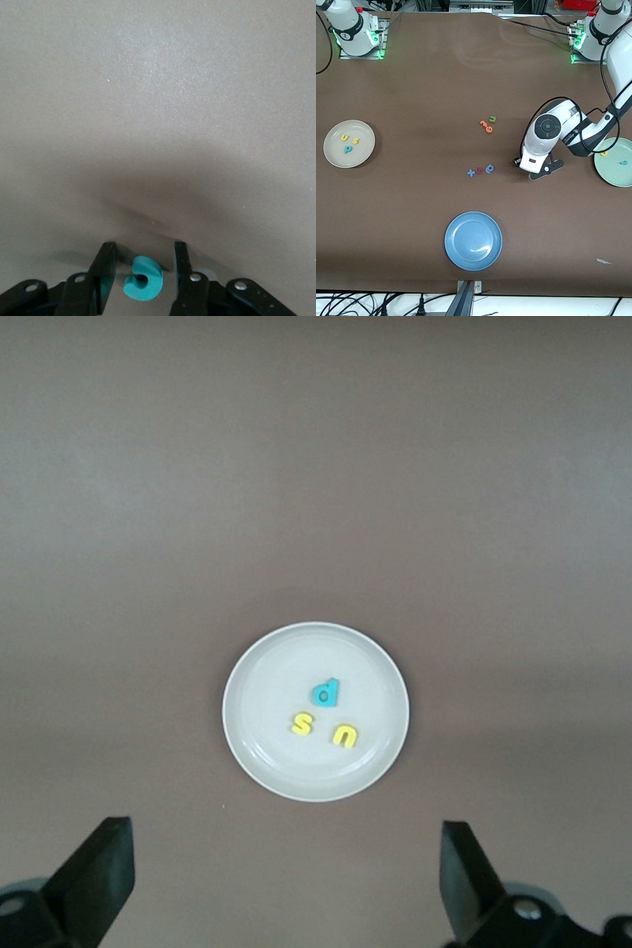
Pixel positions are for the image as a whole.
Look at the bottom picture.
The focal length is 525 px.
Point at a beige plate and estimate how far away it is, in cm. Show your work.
Location: (255, 749)
Opposite edges: (221, 711), (410, 711)
Size in pixels = 410 - 221 = 189 px
Physical size: about 20.0 cm
Distance = focal length * physical size / size in pixels = 525 * 20.0 / 189 = 55.6 cm
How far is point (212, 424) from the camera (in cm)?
53.4
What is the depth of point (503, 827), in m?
0.60
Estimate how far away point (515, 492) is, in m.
0.54
